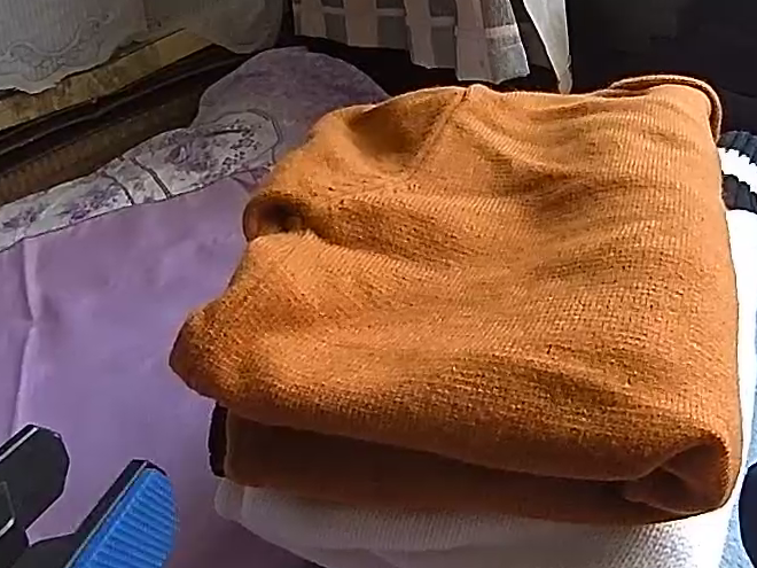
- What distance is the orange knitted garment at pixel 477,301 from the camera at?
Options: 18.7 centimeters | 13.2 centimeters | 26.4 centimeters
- 18.7 centimeters
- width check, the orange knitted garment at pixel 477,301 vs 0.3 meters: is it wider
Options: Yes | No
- No
